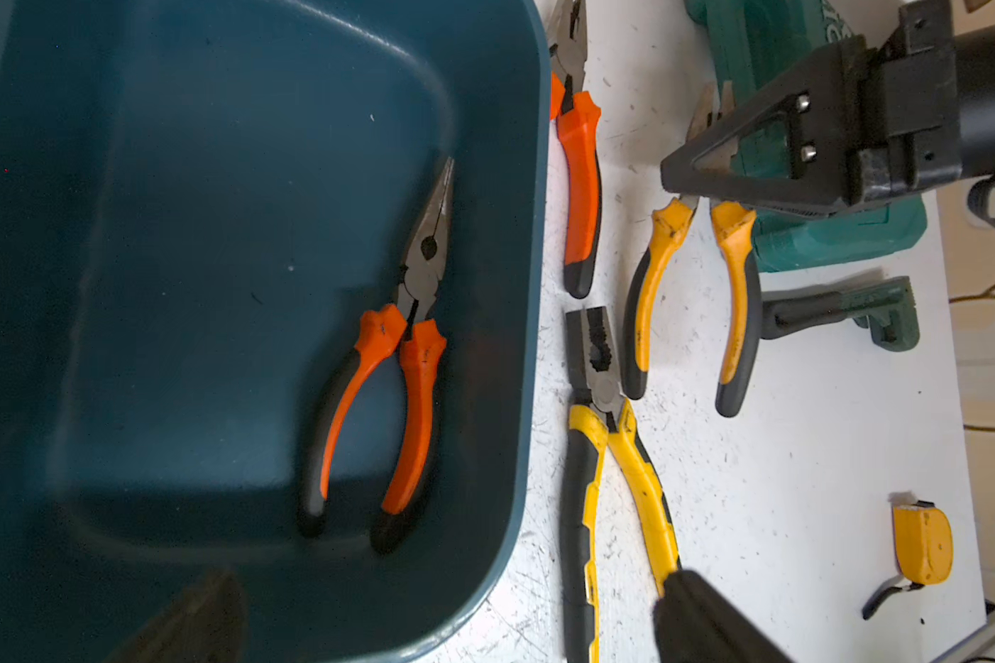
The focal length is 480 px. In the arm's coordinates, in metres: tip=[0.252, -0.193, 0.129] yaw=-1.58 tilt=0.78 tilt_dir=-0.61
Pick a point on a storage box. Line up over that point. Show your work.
Storage box: pixel (16, 196)
Spot straight below the gripper: (325, 501)
Error right in the image ≈ -0.092 m
Error up in the image ≈ 0.086 m
Image right, in the arm's axes = (cos(yaw), sin(yaw)) = (cos(-1.58), sin(-1.58)) = (-0.009, -1.000)
Image up, in the arm's axes = (-sin(yaw), cos(yaw)) = (1.000, -0.009)
Move = error right × image right + error up × image up = -0.092 × (-0.009, -1.000) + 0.086 × (1.000, -0.009) = (0.087, 0.091) m
Goal = tip + move = (0.252, -0.193) + (0.087, 0.091) = (0.339, -0.102) m
Length of the move = √(0.087² + 0.091²) = 0.126 m
Lined up before the move (within 0.02 m)? 0.126 ≥ 0.02, so no
